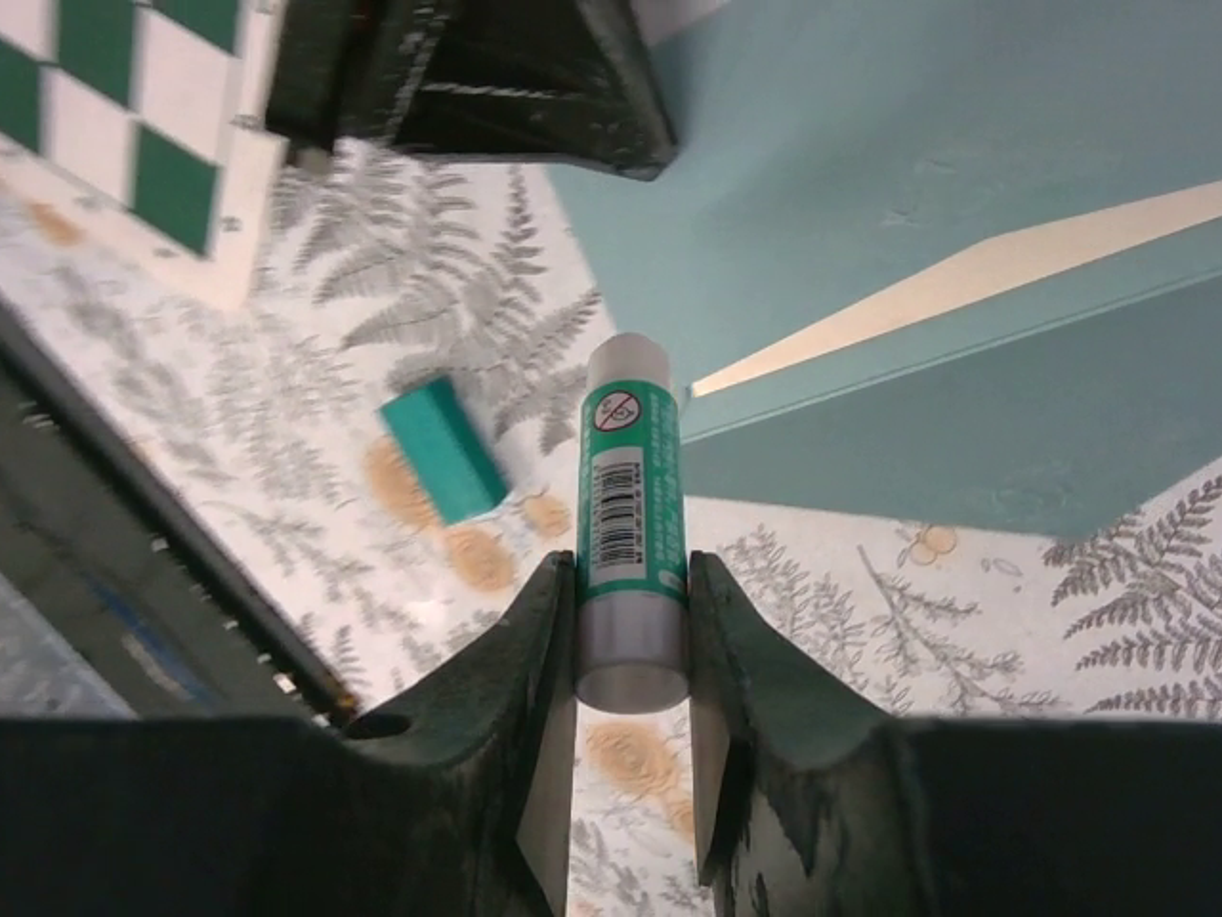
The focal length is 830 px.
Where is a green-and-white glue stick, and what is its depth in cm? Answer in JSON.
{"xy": [629, 511], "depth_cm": 14.0}
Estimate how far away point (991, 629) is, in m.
0.268
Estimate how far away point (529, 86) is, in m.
0.191
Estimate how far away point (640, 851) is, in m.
0.108
